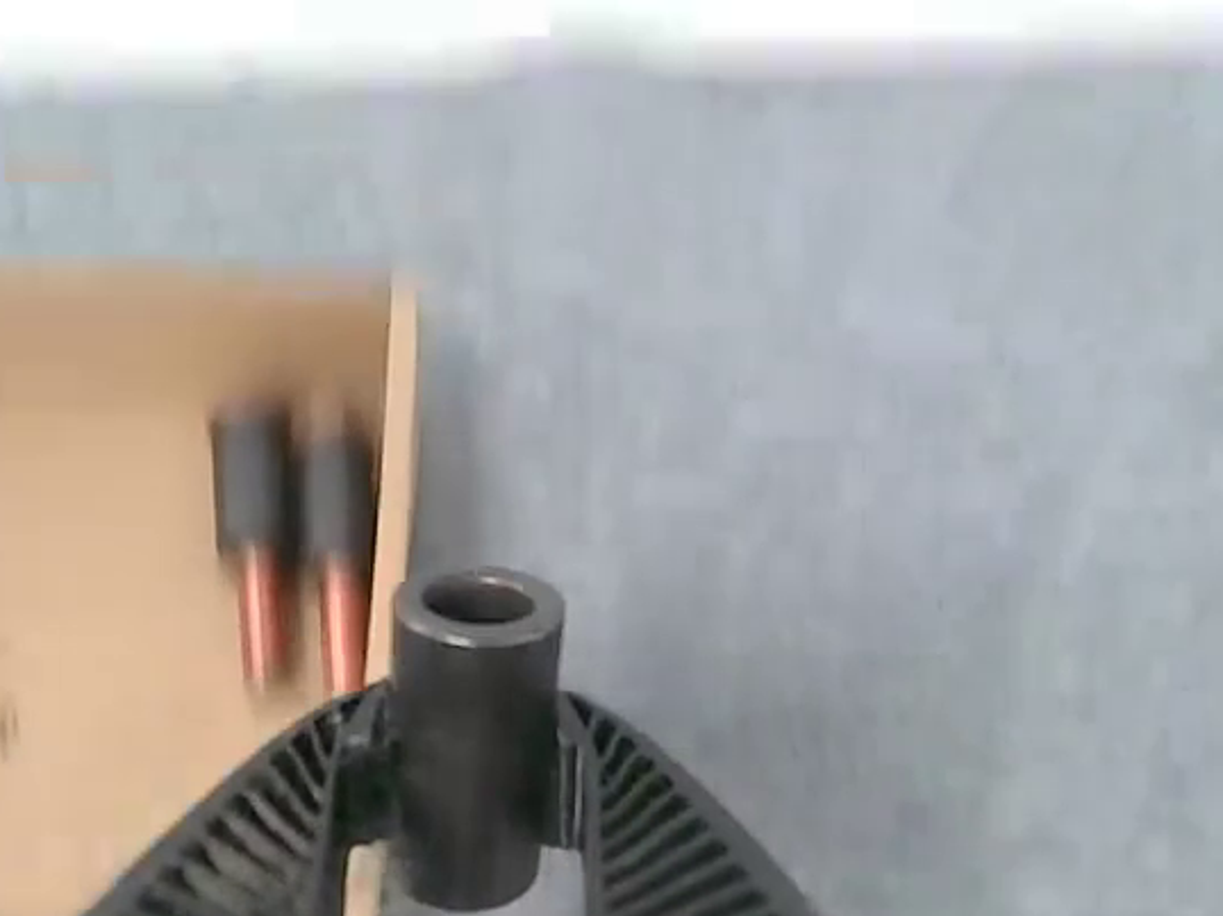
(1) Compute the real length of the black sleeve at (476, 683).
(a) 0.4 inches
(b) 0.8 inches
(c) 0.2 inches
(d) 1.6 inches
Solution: d
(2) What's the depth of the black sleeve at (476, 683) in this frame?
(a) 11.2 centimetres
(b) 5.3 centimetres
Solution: a
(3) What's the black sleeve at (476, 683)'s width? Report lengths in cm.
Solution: 1.9 centimetres
